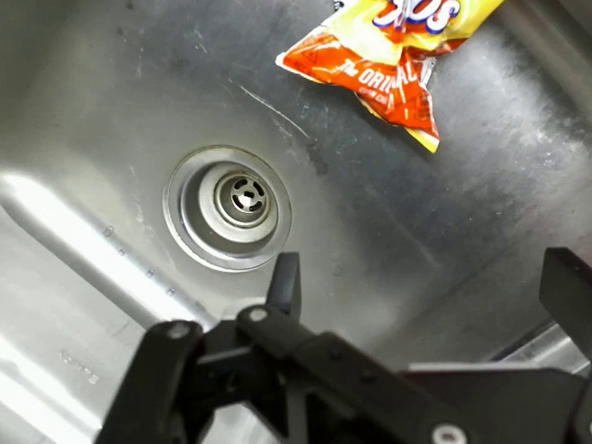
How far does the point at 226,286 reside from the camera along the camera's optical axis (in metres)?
0.42

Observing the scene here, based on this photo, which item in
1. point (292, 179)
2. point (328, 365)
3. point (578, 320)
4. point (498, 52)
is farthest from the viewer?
point (292, 179)

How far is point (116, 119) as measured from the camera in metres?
0.38

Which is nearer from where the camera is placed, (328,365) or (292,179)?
(328,365)

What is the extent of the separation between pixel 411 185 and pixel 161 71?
0.690 feet

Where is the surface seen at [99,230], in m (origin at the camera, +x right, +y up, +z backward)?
(-0.174, -0.008, -0.420)

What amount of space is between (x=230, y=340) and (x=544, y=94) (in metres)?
0.27

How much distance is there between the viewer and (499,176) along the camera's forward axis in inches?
12.05

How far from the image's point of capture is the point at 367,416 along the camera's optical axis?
75mm

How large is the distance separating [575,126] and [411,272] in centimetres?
15.4

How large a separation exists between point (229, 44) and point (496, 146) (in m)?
0.21

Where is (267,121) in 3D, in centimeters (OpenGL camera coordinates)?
(-2.2, 7.8, -35.4)

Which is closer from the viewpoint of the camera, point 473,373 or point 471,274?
point 473,373

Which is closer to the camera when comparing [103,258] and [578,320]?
[578,320]

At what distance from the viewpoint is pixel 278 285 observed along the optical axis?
133 millimetres

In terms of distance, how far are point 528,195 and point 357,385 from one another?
26.2 centimetres

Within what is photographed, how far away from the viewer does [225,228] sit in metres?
0.41

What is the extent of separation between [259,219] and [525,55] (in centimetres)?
23.7

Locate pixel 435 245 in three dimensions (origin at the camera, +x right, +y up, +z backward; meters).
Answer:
(0.106, -0.018, -0.336)

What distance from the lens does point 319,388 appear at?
8.6cm

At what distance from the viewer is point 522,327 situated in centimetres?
27.3

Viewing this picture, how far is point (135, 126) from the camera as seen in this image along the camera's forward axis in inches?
15.00

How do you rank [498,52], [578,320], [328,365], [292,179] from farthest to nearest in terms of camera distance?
1. [292,179]
2. [498,52]
3. [578,320]
4. [328,365]
